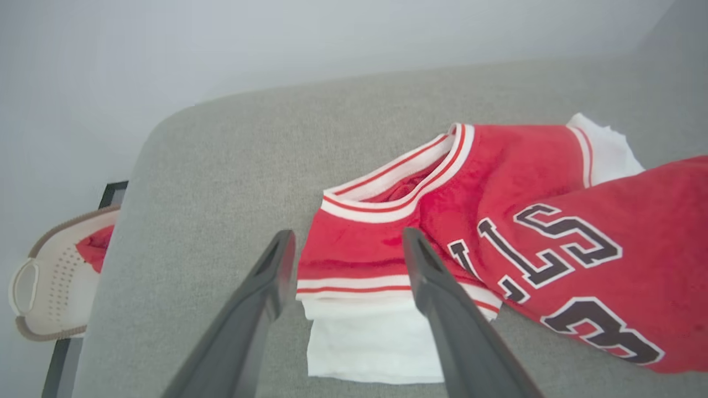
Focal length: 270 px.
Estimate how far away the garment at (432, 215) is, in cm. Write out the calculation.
Physical size ~ 14.4 cm
Edge pixels: (388, 164), (504, 299)
Size in the image = sqrt((504 - 388)**2 + (299 - 164)**2) = 178 px
Distance = focal length * physical size / size in the image = 270 * 14.4 / 178 = 21.8 cm
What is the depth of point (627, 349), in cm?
17.0
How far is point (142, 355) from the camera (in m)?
0.218
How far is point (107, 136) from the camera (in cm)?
61.5
